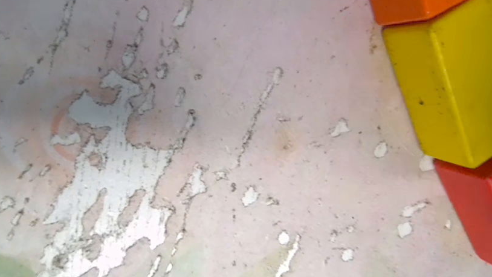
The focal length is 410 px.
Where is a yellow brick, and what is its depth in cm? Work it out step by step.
Location: (449, 55)
Edges: (438, 17), (487, 160)
Apparent size = √((487 − 438)² + (160 − 17)²) = 151 px
Physical size ≈ 5.8 cm
Depth = focal length × physical size / apparent size = 410 × 5.8 / 151 = 15.7 cm
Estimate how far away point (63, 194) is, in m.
0.157
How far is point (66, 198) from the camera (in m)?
0.157
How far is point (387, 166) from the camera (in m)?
0.185
